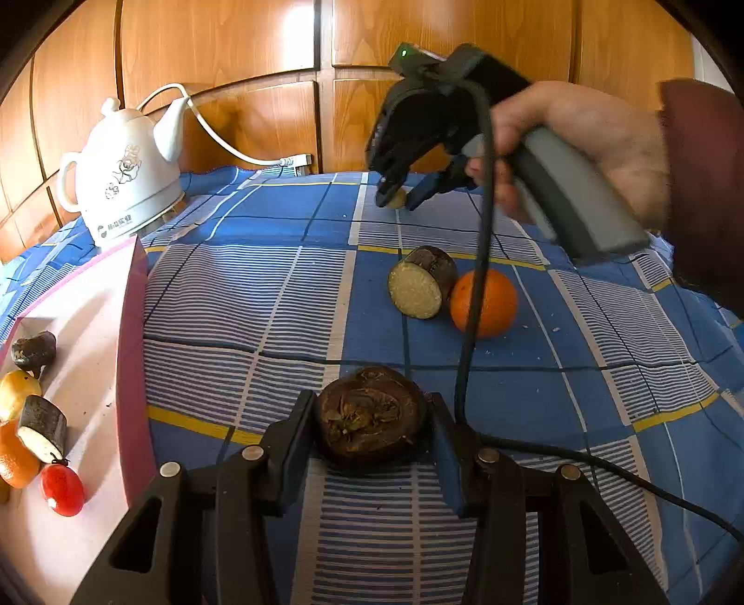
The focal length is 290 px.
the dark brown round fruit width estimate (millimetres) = 41
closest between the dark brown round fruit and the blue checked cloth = dark brown round fruit
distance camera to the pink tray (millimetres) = 121
